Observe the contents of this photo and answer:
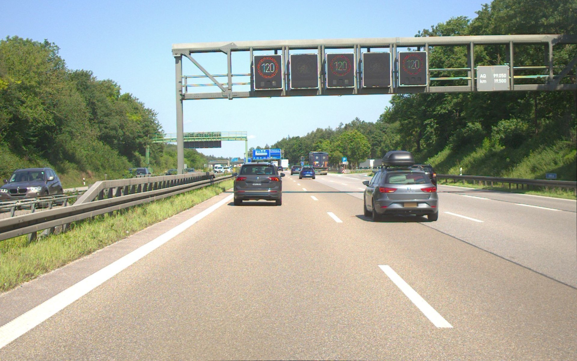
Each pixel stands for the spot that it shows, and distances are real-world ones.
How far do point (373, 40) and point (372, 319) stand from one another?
45.6 metres

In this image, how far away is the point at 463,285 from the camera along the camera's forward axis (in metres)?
13.0

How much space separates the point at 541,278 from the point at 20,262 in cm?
674

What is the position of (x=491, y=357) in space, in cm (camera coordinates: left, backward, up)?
(-161, -808, -141)

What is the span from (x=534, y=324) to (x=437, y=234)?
39.7 feet

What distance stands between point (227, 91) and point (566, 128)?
3201cm

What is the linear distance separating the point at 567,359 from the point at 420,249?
33.4 feet

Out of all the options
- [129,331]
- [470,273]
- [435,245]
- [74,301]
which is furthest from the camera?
[435,245]

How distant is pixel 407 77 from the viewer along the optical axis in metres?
53.6

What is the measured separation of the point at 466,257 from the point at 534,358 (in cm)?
877

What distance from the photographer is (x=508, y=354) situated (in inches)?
323

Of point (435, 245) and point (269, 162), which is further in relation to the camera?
point (269, 162)

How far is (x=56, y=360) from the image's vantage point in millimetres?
7959

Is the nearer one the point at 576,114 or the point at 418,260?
the point at 418,260

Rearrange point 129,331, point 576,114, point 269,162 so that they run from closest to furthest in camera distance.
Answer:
point 129,331 → point 269,162 → point 576,114

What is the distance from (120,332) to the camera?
931 centimetres

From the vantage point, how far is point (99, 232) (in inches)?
746

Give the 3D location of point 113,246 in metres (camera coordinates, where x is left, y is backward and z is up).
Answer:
(3.12, -18.53, -1.25)

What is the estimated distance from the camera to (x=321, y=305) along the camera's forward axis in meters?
11.1

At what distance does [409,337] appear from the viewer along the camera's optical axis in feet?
29.7

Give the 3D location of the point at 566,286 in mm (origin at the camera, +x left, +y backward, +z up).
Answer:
(-3440, -12680, -1341)

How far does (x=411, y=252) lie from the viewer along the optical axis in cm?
1754

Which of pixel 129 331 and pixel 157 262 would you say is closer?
pixel 129 331
